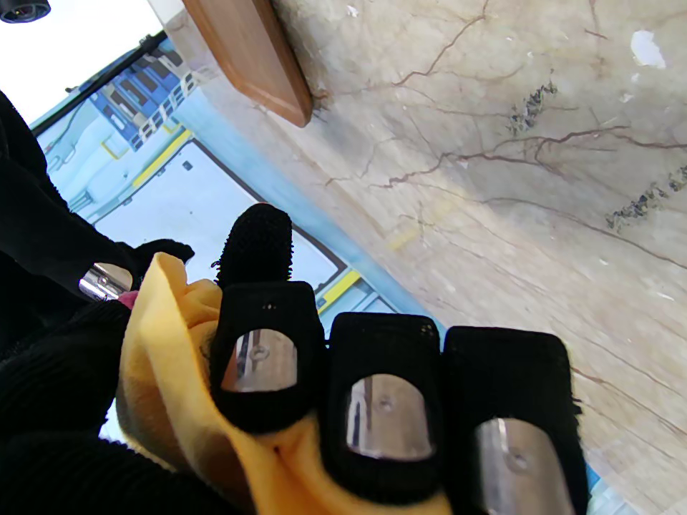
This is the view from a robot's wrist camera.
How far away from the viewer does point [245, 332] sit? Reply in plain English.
3.7 in.
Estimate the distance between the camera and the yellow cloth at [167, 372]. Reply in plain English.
That's 3.6 in.
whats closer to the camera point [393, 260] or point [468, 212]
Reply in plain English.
Closer: point [468, 212]
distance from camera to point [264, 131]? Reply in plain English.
About 23.6 in from the camera.
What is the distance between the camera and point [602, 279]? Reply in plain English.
The camera is 8.0 in from point [602, 279].
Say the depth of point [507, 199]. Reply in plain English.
8.8 in.
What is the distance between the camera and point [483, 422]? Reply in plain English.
It's roughly 3.4 in from the lens.
